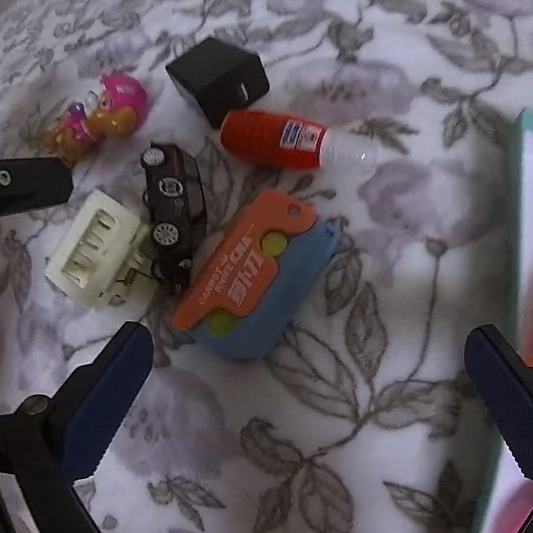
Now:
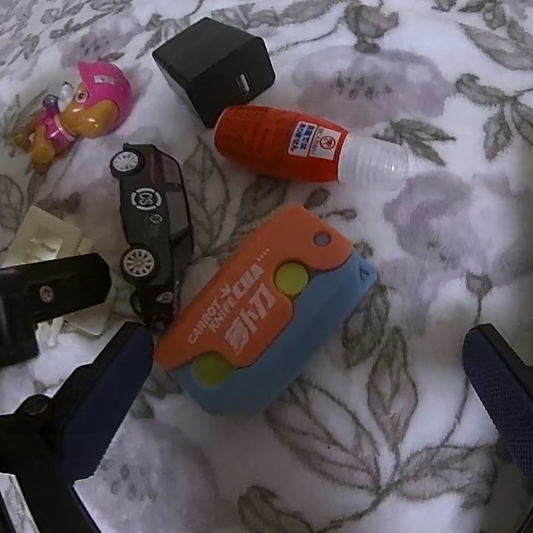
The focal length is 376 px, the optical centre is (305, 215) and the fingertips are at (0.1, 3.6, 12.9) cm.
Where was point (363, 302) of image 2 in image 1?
[340, 262]
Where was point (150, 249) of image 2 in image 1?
[175, 224]
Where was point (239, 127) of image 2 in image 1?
[240, 127]
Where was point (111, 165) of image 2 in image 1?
[141, 160]
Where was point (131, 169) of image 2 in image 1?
[158, 163]
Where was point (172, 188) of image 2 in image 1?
[191, 179]
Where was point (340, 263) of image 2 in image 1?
[308, 227]
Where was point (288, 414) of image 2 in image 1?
[282, 355]
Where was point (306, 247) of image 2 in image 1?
[282, 217]
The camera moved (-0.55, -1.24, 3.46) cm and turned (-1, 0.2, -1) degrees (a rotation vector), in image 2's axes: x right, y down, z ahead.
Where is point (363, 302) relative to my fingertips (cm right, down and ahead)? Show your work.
In image 1: (340, 262)
Lens distortion: small
Without the rotation = (340, 262) rotated by (1, -0.2, 1) degrees = (338, 256)
Disparity in y = 256 − 302 = -46 px
Pixels from centre = 256 − 215 = 41 px
Depth = (focal length × move down − pixels from centre × move ahead) ÷ disparity = (376 × (-1.24) − 41 × 3.46) ÷ (-46) = (-466.24 − 141.86) ÷ (-46) = -608.1 ÷ (-46) = 13.2 cm
Right of the camera = (x − centre x) × depth ÷ focal length = (363 − 305) × 13.2 ÷ 376 = 2.0 cm
Down from the camera = (y − centre y) × depth ÷ focal length = (302 − 215) × 13.2 ÷ 376 = 3.1 cm
Offset = (right, down, depth) − fingertips = (2.0, 3.1, 13.2) − (0.1, 3.6, 12.9) = (1.9, -0.5, 0.3) cm
If I closed now, would that point be between the fingertips? yes
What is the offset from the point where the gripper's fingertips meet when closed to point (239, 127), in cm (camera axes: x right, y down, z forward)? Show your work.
In image 1: (240, 127)
Lens distortion: small
Without the rotation = (240, 127) rotated by (1, -0.2, 1) degrees = (240, 119)
Disparity in y = 119 − 127 = -8 px, too small to triangulate
Depth ≈ 14.3 cm
Right of the camera ≈ -2.6 cm
Down from the camera ≈ -3.5 cm
Offset = (right, down, depth) − fingertips = (-2.6, -3.5, 14.3) − (0.1, 3.6, 12.9) = (-2.7, -7.1, 1.4) cm
If I closed now, would that point be between the fingertips? no
